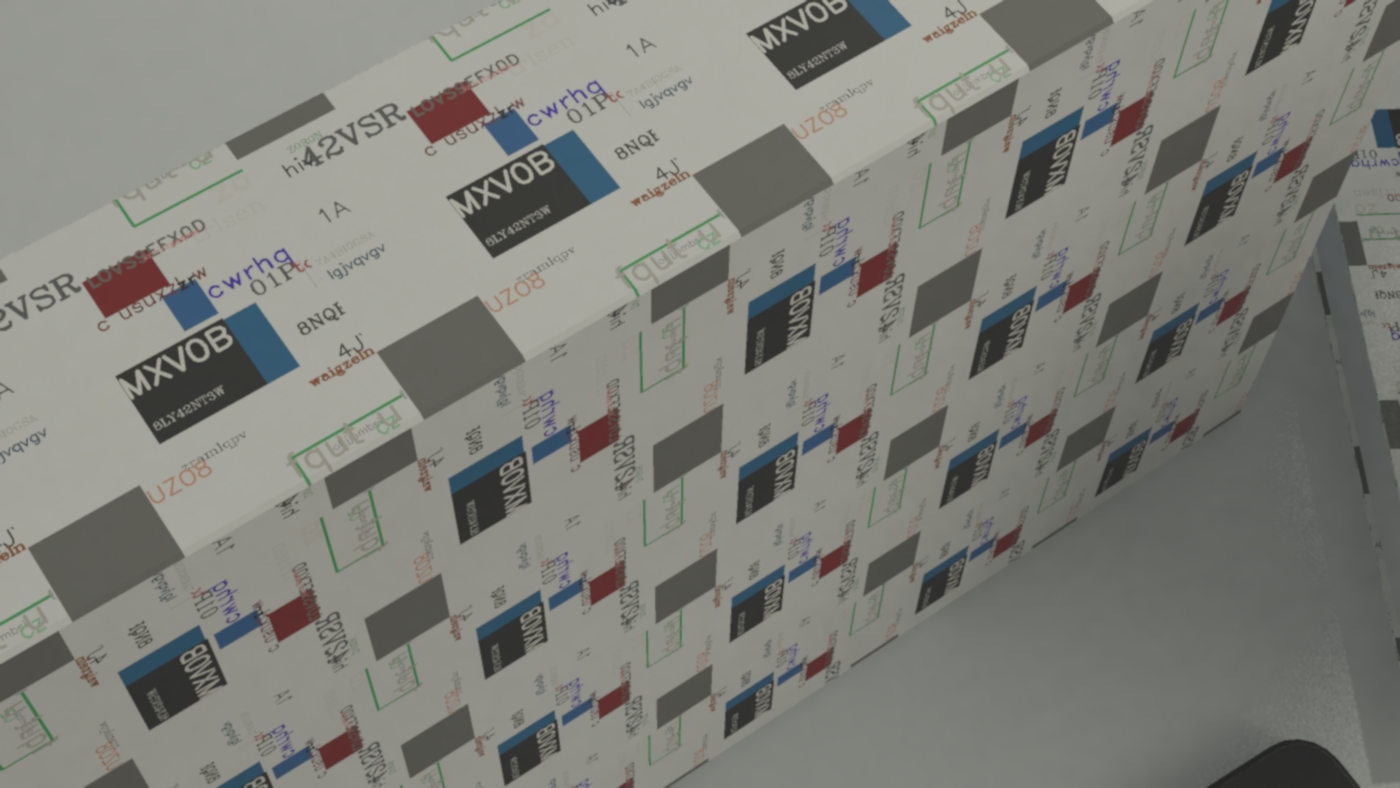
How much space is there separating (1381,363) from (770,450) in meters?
0.206

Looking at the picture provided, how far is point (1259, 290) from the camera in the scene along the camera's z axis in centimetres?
48.8

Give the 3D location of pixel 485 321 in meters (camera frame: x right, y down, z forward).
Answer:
(-0.030, -0.010, 0.316)

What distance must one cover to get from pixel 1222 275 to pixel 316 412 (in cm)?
22.7

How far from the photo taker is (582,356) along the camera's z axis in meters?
0.323

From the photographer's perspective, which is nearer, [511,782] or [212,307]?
[212,307]

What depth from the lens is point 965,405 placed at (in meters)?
0.433

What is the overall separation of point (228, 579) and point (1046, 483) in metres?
0.238

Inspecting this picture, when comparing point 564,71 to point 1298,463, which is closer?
point 564,71

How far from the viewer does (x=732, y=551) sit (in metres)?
0.417

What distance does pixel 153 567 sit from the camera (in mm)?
297

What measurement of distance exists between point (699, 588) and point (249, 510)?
0.136 meters

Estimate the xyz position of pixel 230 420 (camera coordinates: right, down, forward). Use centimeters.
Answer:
(-6.4, 0.4, 30.8)

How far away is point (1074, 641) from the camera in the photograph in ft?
1.713

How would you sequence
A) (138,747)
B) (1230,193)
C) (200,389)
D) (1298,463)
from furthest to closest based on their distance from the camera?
(1298,463), (1230,193), (138,747), (200,389)

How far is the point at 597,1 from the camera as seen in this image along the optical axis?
0.345 m

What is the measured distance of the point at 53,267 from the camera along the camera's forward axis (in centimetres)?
32.0

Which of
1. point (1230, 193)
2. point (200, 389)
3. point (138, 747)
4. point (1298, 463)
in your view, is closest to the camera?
point (200, 389)

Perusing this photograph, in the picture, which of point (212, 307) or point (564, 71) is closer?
point (212, 307)

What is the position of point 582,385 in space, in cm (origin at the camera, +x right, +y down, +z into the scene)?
(-1.7, -0.1, 33.0)

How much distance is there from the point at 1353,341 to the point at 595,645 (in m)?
0.234

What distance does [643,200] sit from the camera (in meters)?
0.327

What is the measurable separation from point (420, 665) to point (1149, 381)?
19.3 centimetres
